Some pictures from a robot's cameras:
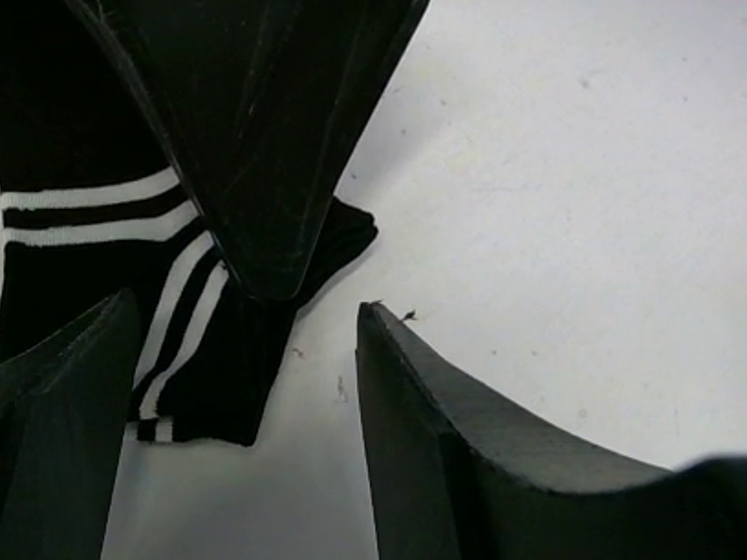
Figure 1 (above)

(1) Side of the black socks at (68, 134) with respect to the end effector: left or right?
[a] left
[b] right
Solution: a
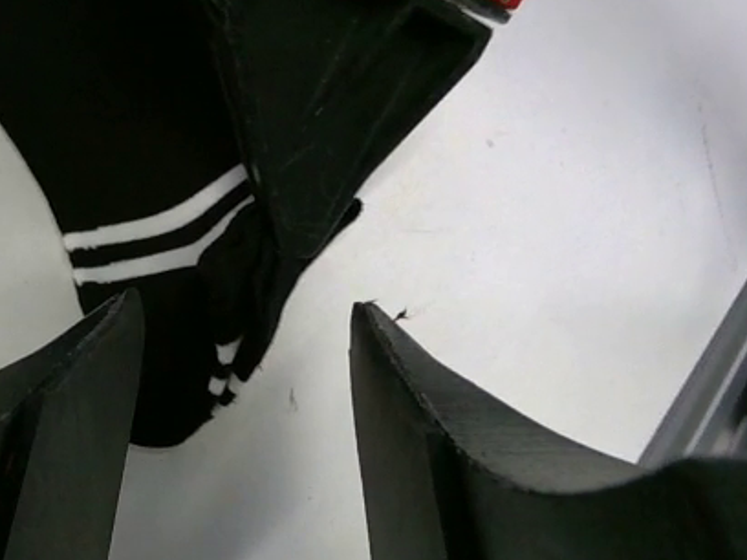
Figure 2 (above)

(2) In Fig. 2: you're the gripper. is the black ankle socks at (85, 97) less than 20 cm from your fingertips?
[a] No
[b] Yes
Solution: b
